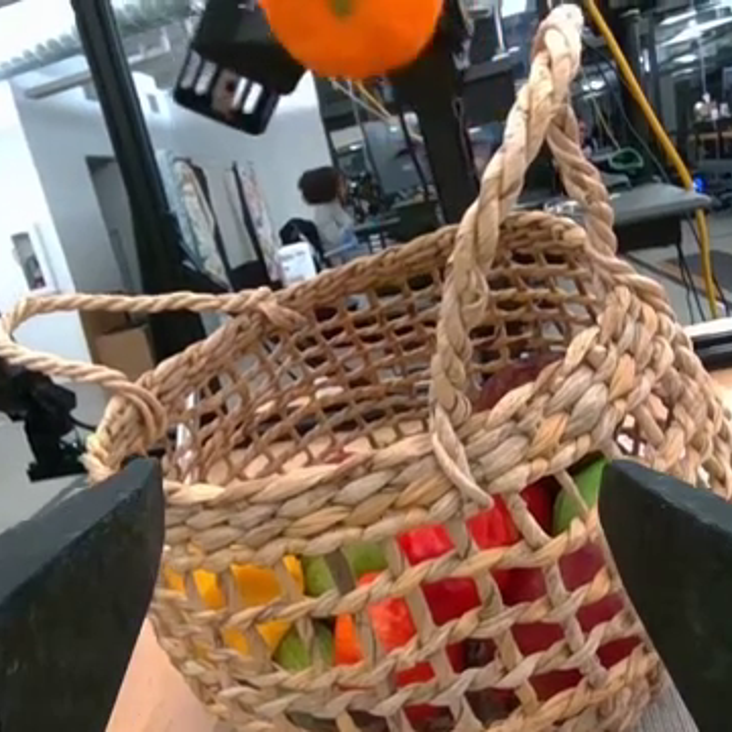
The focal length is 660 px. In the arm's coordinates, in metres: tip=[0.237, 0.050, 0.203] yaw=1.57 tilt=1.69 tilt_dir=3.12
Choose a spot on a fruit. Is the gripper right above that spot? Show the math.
Fruit: pixel (257, 580)
Where the gripper would land: below the picture
Error right in the picture ≈ -0.051 m
Error up in the picture ≈ 0.093 m
Picture right, in the arm's axes = (cos(yaw), sin(yaw)) = (cos(1.57), sin(1.57)) = (0.001, 1.000)
Picture up, in the arm's axes = (-sin(yaw), cos(yaw)) = (-1.000, 0.001)
Move = error right * picture right + error up * picture up = -0.051 * (0.001, 1.000) + 0.093 * (-1.000, 0.001) = (-0.093, -0.051) m
Goal = tip + move = (0.237, 0.050) + (-0.093, -0.051) = (0.144, -0.001) m
Distance to move = sqrt((-0.093)^2 + (-0.051)^2) = 0.106 m
Lined up (within 0.02 m)? 0.106 >= 0.02, so no
